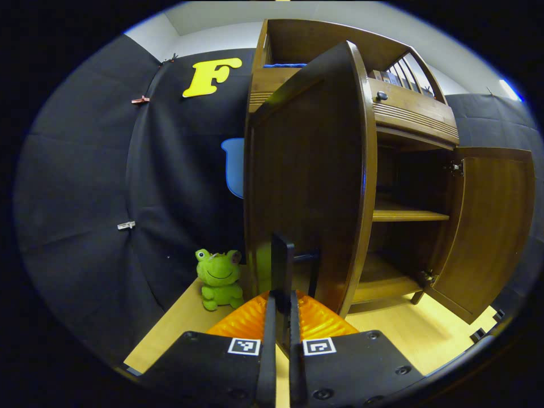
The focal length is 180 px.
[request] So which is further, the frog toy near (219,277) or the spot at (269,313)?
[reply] the frog toy near (219,277)
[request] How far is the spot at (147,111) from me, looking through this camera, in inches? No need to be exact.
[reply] 26 in
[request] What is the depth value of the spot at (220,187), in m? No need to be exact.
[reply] 0.81 m
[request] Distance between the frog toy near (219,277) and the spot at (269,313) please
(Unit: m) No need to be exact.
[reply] 0.45 m
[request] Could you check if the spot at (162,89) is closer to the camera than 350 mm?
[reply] no
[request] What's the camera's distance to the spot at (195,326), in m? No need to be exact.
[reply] 0.37 m
